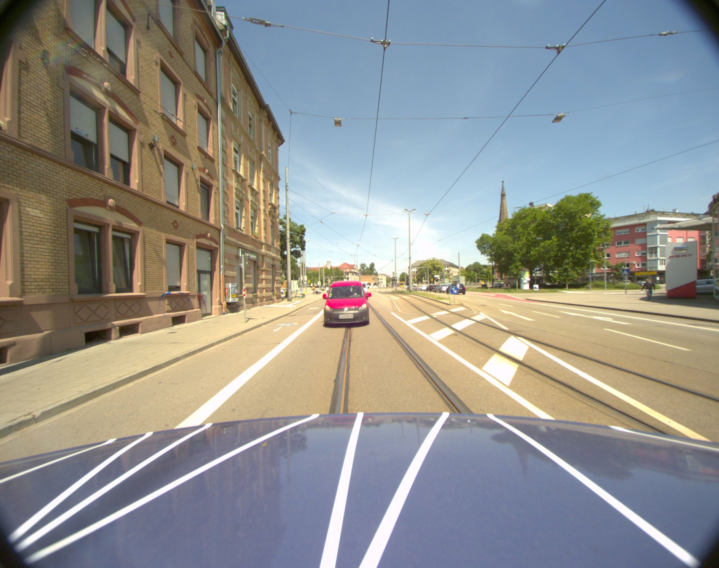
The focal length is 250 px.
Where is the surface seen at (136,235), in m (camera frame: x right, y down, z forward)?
(-7.20, -1.63, 8.09)

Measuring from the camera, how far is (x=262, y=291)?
19.2m

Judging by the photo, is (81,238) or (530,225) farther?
(530,225)

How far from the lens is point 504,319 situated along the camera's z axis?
35.3 ft

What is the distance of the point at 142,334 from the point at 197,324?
278 centimetres

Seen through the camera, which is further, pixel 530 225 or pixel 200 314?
pixel 530 225

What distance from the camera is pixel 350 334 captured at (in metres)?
8.67

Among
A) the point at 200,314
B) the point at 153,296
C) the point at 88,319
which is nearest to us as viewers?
the point at 88,319

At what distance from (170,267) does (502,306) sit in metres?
18.9

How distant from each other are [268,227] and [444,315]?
15281mm

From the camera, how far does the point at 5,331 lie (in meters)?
5.04

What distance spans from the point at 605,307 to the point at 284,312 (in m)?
19.6

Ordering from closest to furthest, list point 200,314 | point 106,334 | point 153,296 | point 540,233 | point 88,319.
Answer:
1. point 88,319
2. point 106,334
3. point 153,296
4. point 200,314
5. point 540,233

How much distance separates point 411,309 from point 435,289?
34332 millimetres

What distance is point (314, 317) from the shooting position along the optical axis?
13977mm

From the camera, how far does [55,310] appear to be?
5881mm

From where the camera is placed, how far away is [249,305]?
55.1ft

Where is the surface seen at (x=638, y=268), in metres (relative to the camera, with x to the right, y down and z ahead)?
(67.37, -4.52, 61.18)

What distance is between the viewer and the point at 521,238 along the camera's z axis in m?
58.6

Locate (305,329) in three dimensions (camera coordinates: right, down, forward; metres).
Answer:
(-2.22, 1.69, 10.17)

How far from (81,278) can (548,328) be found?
46.6 ft

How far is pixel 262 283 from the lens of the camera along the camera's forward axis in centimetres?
1918

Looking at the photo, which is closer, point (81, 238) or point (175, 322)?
point (81, 238)
